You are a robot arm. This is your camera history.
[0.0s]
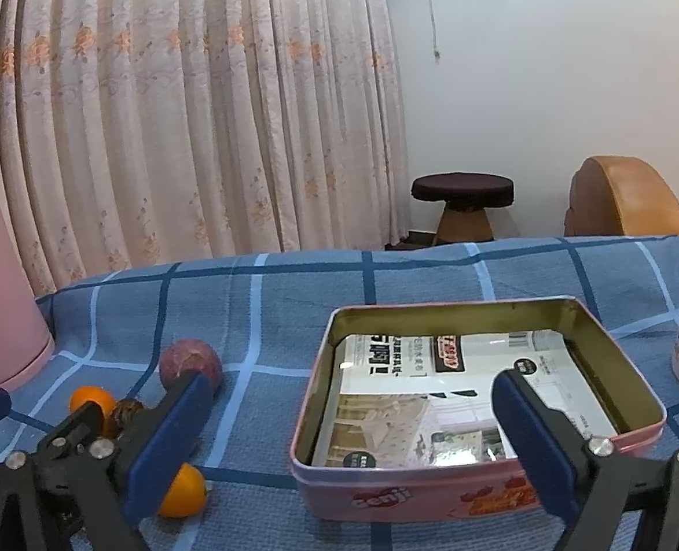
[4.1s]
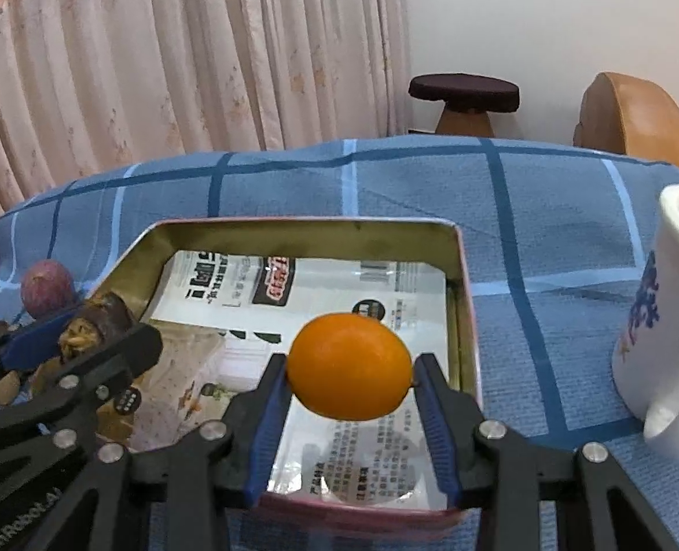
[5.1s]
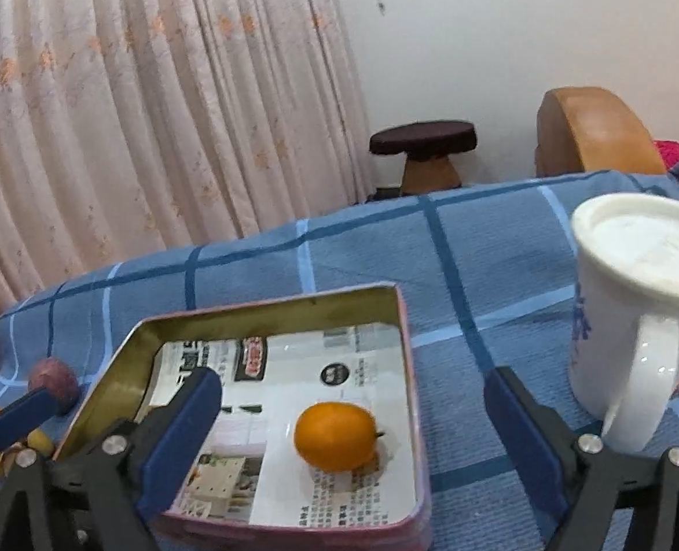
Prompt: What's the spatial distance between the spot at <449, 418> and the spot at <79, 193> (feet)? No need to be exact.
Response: 4 feet

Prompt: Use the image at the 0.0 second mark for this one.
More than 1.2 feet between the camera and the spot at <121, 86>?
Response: yes

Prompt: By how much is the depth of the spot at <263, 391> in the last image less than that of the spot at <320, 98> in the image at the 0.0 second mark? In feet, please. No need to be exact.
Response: 5 feet

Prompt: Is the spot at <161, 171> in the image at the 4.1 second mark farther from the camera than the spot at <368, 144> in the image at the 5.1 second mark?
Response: no

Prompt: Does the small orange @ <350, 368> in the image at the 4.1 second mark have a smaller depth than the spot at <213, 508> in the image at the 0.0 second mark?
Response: yes

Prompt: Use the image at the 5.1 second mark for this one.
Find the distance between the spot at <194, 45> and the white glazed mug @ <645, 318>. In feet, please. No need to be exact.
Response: 5 feet

